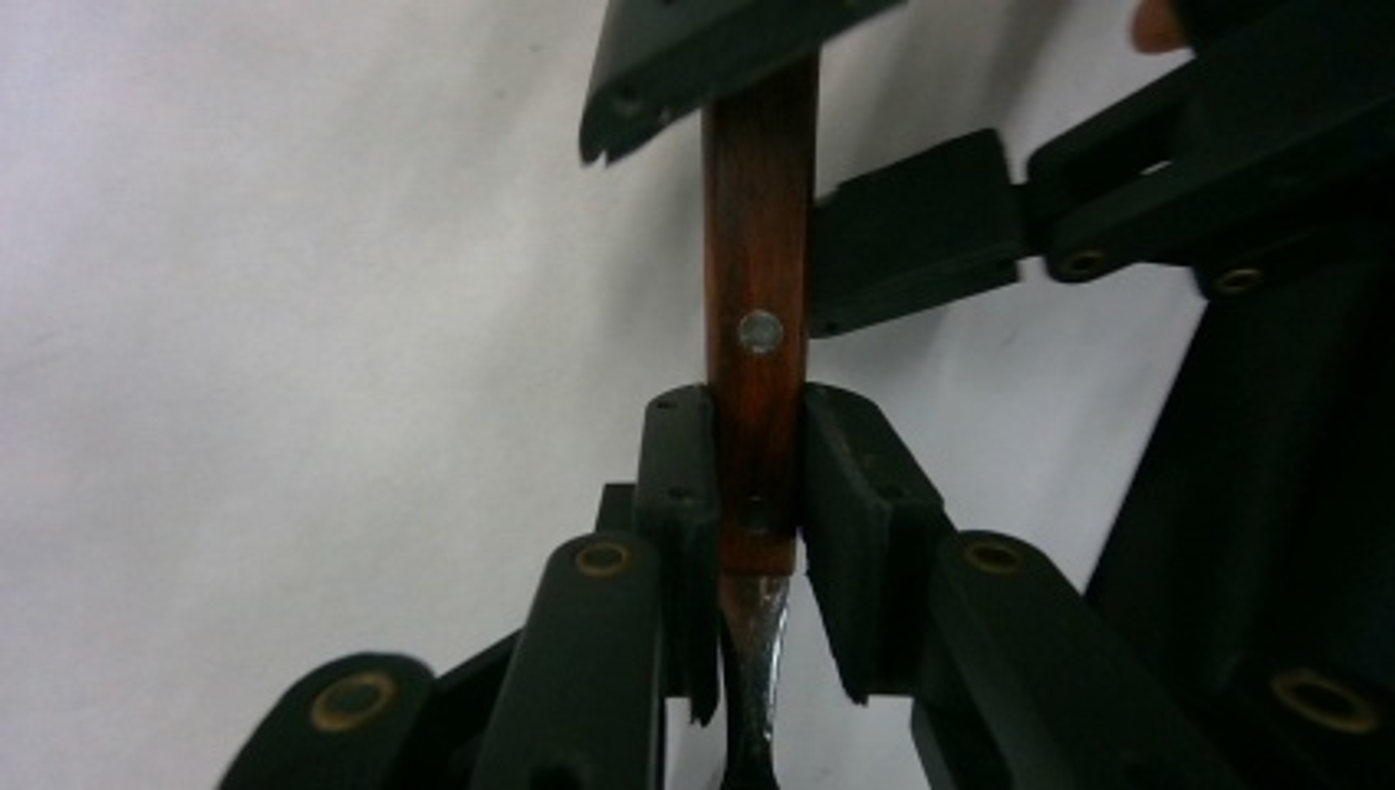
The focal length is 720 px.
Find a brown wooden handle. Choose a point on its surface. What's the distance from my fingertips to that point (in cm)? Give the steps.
Where the fingertips would meet: at (757, 444), depth: about 11.4 cm
Brown wooden handle: at (758, 123), depth: about 8.0 cm
Forward = object depth - fingertip depth = 8.0 - 11.4 = -3.4 cm
Right of the fingertips: about -0.3 cm
Down from the fingertips: about -3.8 cm
Distance = sqrt(forward^2 + right^2 + down^2) = sqrt((-3.4)^2 + (-0.3)^2 + (-3.8)^2) = 5.1 cm
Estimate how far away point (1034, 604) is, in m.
0.06
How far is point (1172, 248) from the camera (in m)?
0.10
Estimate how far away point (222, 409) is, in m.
0.12
